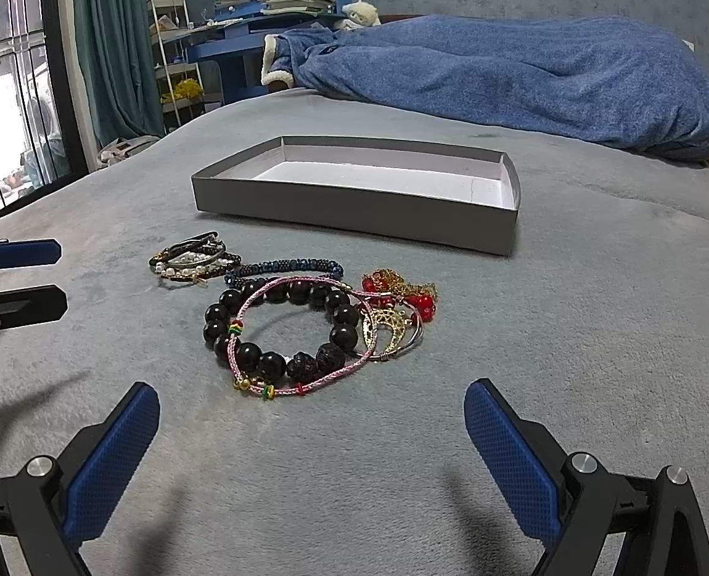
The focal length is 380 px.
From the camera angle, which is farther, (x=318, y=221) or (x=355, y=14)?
(x=355, y=14)

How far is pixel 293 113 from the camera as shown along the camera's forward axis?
0.856 m

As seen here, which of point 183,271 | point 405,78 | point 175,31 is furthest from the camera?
point 175,31

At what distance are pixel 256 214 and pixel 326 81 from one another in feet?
2.924

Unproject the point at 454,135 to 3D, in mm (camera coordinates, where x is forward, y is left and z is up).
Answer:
(629, -184, 270)

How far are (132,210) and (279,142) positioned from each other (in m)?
0.211

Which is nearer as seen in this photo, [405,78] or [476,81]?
[476,81]

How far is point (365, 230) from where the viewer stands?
29.2 centimetres

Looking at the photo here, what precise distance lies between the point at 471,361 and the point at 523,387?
0.030 metres

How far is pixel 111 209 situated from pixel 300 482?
0.408 meters

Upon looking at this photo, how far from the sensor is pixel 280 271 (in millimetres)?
256

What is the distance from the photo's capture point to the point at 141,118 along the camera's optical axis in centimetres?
181.2

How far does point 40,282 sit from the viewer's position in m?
0.250

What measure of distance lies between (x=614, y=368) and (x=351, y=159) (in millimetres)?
380

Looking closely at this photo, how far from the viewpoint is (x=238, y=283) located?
23.8cm

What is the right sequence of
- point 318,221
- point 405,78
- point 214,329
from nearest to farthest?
point 214,329 < point 318,221 < point 405,78

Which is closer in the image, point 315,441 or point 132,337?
point 315,441

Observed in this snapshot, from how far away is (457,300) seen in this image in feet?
0.740

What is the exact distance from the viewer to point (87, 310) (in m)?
0.218

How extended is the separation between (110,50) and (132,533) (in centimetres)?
228.5

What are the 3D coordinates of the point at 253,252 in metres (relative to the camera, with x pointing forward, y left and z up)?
(0.280, 0.077, 0.027)

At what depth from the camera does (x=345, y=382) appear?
173mm

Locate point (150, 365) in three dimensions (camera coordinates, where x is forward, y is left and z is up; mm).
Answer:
(177, 107, -42)
